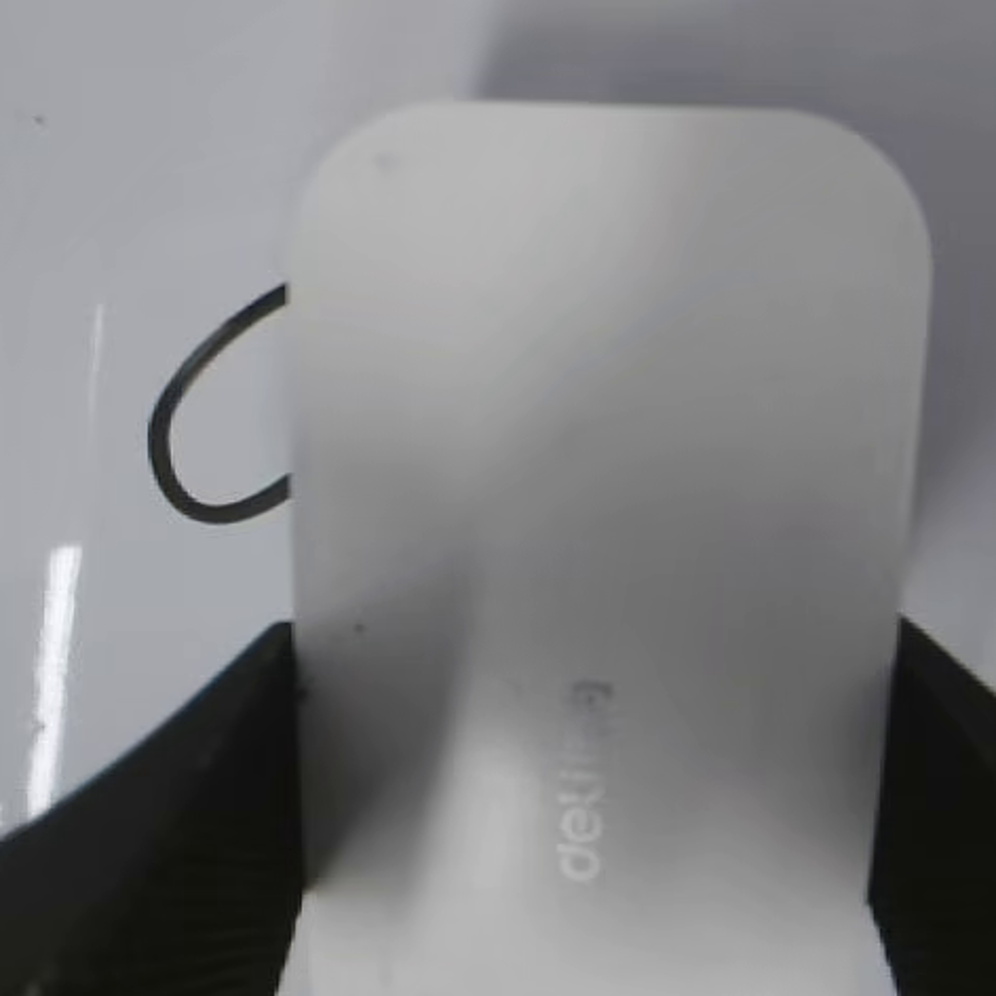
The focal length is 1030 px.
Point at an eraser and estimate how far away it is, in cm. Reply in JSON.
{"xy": [600, 530], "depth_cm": 10.6}
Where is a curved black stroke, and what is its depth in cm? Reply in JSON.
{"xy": [161, 435], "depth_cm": 17.5}
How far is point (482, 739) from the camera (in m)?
0.109
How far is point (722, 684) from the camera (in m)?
0.107
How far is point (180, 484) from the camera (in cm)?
17.7
